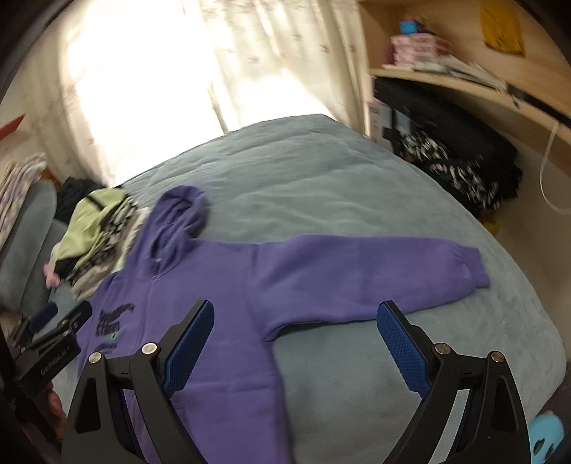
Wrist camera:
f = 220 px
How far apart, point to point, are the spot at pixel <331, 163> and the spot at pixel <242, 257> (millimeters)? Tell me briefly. Estimated: 482 mm.
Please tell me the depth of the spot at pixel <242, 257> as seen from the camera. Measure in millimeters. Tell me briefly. Close to 542 mm.
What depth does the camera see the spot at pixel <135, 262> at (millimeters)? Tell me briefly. Estimated at 573 mm.
